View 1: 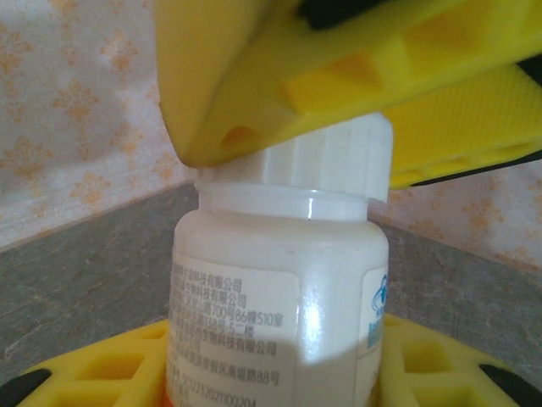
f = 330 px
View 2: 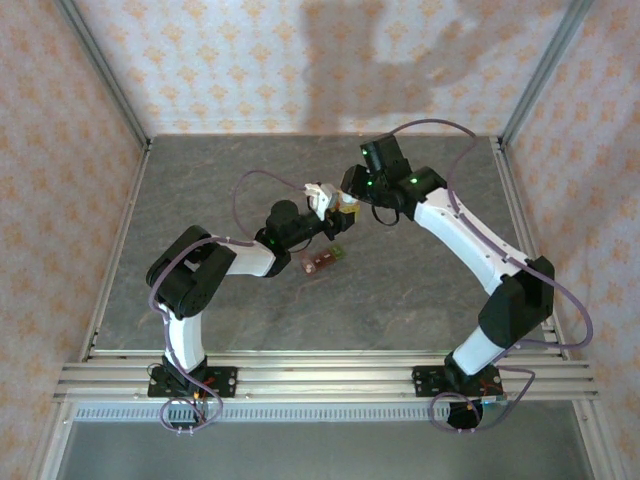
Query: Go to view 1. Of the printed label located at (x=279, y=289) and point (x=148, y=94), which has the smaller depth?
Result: printed label located at (x=279, y=289)
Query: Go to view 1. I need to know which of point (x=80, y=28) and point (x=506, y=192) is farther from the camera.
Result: point (x=506, y=192)
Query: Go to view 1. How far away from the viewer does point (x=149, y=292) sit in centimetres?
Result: 35.7
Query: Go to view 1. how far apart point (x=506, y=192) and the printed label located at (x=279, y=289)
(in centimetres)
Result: 59.7
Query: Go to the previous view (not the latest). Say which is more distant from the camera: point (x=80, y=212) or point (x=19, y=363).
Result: point (x=80, y=212)
